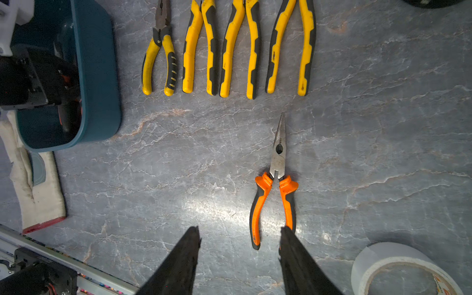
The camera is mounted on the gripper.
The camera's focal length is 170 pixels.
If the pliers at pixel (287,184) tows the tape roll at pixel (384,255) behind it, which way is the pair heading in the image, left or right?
left
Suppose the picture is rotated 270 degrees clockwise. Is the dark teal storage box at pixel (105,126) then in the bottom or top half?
bottom
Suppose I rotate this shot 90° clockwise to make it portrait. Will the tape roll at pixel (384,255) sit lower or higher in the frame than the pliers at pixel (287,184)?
lower
